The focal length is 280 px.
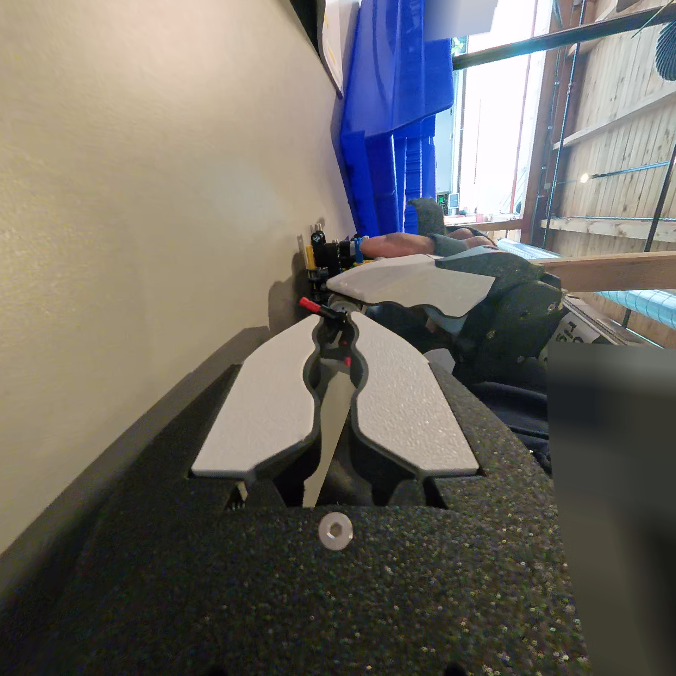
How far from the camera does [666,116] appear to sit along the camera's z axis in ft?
9.585

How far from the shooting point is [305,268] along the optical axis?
0.196m

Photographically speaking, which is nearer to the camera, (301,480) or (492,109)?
(301,480)

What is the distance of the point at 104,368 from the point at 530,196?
21.055 feet

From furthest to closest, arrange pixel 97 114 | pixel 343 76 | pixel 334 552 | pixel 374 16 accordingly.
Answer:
pixel 374 16
pixel 343 76
pixel 97 114
pixel 334 552

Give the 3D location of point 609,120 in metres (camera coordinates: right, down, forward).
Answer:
(3.288, -2.628, 3.428)

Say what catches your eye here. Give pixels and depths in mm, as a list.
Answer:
- model [329,256]: 177 mm

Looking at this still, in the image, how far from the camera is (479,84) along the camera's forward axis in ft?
15.951

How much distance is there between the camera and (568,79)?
4232mm

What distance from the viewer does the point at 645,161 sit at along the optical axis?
3162 millimetres

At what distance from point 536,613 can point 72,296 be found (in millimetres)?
104

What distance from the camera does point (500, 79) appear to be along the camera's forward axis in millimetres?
4737

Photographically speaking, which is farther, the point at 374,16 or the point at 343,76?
the point at 374,16

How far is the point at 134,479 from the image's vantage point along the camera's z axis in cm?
6.2

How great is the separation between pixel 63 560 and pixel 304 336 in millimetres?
83

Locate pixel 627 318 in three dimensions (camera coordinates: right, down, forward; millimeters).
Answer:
(3132, -215, 3072)

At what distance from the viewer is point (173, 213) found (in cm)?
9.0

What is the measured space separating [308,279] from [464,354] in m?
0.118
